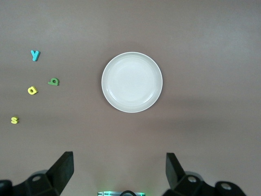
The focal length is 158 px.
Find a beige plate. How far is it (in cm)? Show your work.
Position in the image: (131, 81)
Opposite edges: (101, 82), (162, 82)
Span in the image = 162 - 101 = 61 px
True span ≈ 20.0 cm
Depth = focal length · true span / span in the image = 158 · 20.0 / 61 = 51.8 cm
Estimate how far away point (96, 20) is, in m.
0.486
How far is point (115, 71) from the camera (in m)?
0.517
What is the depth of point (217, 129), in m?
0.583
